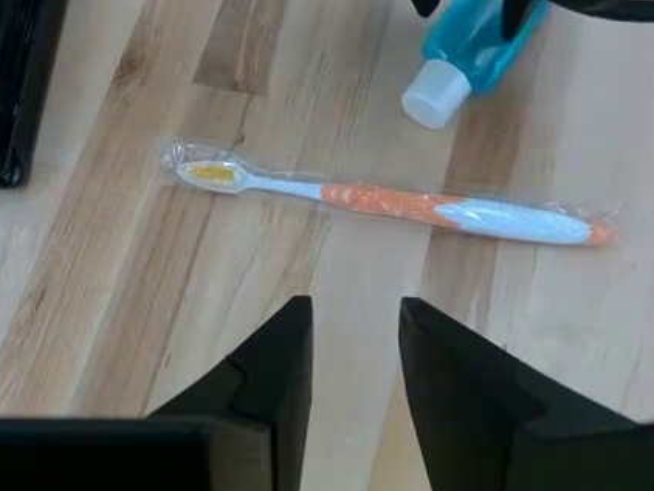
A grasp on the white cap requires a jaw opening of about 23 mm.
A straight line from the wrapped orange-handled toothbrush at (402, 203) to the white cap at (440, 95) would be 48 mm long.
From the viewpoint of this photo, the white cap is 209 mm away.
